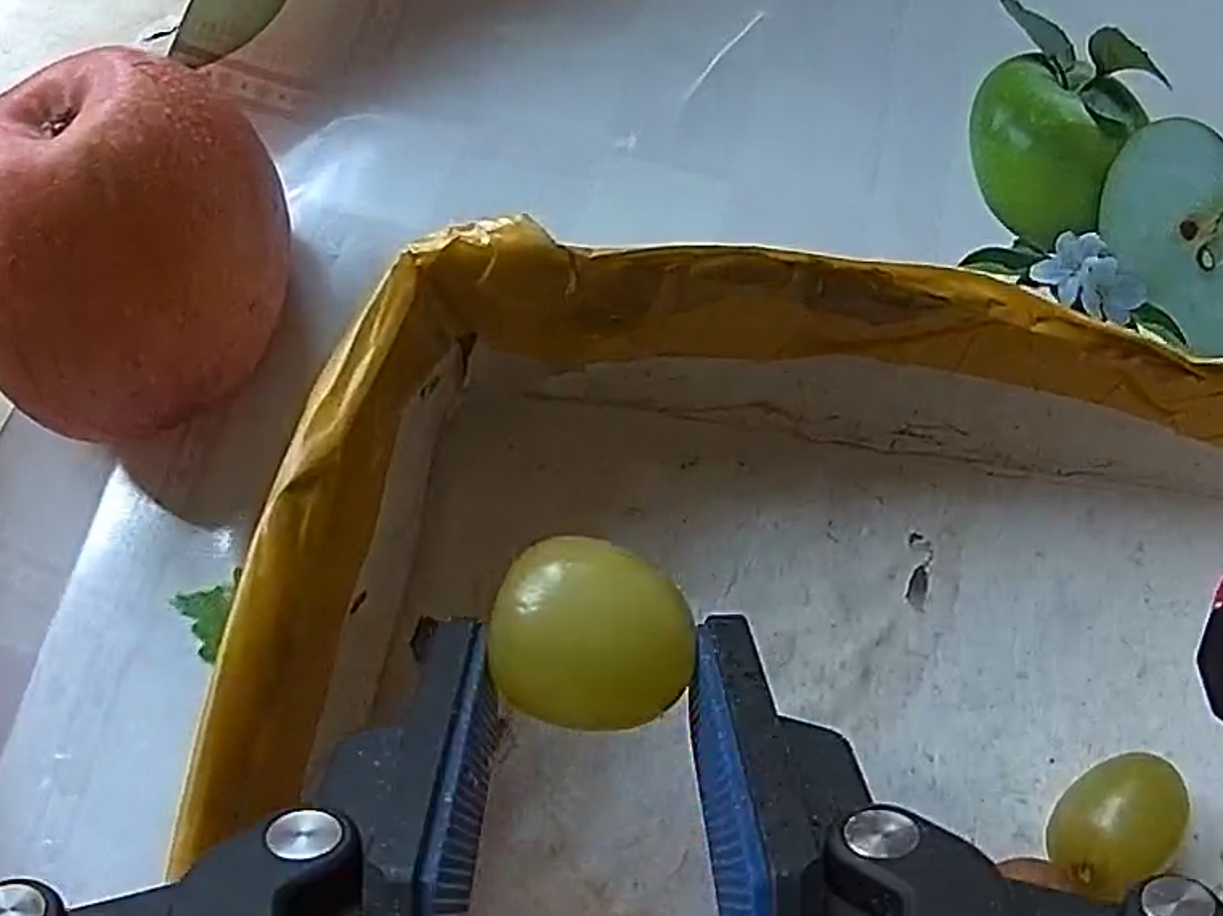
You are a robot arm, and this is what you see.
### Tell me which is smaller in real life, the apple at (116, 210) or the green grape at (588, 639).
The green grape

### Judging by the image, which way, down or up, should the apple go to reach the green grape?
Down

### In image coordinates, is the green grape located right or left of the apple?
Right

